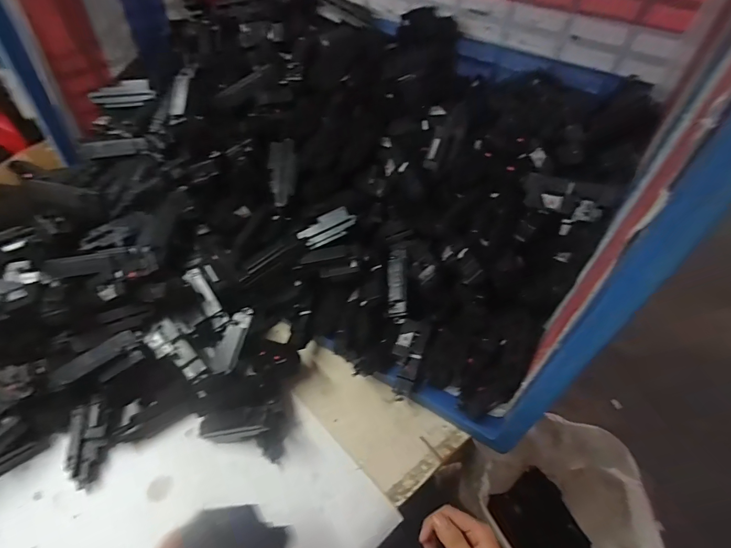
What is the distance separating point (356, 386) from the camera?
0.514 meters

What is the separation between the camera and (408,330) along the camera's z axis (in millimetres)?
502

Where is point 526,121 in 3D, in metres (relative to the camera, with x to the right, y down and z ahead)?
(0.209, -0.194, 0.539)

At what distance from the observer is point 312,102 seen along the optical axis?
0.591 meters

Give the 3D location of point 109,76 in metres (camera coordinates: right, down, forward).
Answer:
(-0.416, -0.315, 0.686)

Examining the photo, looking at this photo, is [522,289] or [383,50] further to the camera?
[383,50]

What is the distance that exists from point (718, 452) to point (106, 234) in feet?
5.735

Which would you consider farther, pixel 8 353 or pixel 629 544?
pixel 629 544

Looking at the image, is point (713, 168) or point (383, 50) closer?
point (713, 168)

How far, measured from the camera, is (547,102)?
1.767 ft

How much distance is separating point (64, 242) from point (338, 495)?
0.467 m

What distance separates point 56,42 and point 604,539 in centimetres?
113.9

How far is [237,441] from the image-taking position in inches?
17.76

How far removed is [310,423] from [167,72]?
2.077 ft

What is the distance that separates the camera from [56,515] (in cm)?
41.1

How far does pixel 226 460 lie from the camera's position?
17.42 inches

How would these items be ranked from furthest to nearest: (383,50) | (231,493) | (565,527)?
(565,527), (383,50), (231,493)

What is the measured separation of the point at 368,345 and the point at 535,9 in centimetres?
48.7

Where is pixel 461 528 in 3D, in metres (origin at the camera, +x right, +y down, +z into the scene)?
(0.093, 0.247, 0.371)

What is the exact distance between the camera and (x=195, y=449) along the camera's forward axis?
1.478 ft

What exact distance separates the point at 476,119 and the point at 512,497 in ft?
3.009

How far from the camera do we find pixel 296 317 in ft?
1.753

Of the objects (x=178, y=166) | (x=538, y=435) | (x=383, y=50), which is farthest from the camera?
(x=538, y=435)
